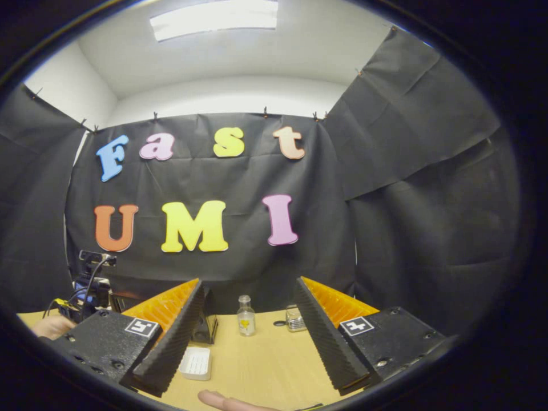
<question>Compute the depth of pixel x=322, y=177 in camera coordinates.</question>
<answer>1.099 meters</answer>
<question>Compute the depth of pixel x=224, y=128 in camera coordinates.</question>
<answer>1.092 meters</answer>
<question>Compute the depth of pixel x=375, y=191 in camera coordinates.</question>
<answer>0.819 meters</answer>
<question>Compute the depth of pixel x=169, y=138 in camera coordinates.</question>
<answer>0.964 meters</answer>
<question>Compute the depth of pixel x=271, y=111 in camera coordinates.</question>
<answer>1.276 meters</answer>
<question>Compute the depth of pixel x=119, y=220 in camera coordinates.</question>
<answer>0.740 meters</answer>
